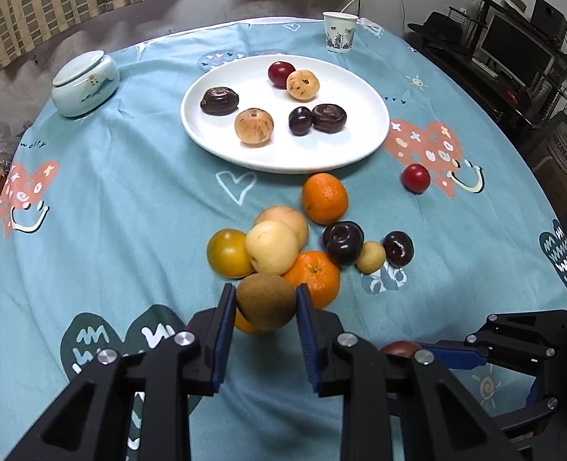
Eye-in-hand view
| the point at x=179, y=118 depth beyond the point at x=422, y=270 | 7.6 centimeters |
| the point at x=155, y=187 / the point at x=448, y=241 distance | 31.8 centimeters |
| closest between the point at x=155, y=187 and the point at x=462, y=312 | the point at x=462, y=312 |
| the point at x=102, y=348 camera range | 16.5 centimeters |
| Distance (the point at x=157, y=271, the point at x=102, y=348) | 8.9 centimeters |
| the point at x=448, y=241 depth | 23.8 centimeters |
